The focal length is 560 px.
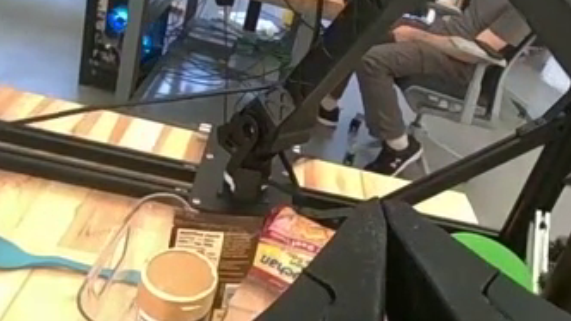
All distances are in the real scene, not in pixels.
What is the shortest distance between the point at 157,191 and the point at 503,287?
0.655 meters

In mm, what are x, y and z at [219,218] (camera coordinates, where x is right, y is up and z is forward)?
(-58, -51, 508)

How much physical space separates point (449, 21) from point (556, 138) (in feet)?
5.243

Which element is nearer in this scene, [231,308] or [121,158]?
[231,308]

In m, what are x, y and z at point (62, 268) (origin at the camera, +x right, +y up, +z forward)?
(-0.218, -0.106, 0.576)

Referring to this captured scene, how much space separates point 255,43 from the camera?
3085mm

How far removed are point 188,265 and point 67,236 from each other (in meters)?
0.218

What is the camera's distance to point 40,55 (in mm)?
2696

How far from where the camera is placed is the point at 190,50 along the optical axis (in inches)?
110.03

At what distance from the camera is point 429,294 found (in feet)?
0.234

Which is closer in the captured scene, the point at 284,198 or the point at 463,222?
the point at 284,198

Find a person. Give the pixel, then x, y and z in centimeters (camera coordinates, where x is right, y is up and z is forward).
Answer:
(473, 21), at (72.7, 53.8, 206.7)

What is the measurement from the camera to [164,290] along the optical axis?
0.444 metres

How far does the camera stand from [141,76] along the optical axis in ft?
7.999

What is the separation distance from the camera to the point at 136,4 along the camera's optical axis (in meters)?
1.873

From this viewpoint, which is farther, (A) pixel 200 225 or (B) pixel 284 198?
(B) pixel 284 198

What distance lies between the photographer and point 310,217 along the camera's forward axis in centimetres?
70.6

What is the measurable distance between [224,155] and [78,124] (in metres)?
0.212
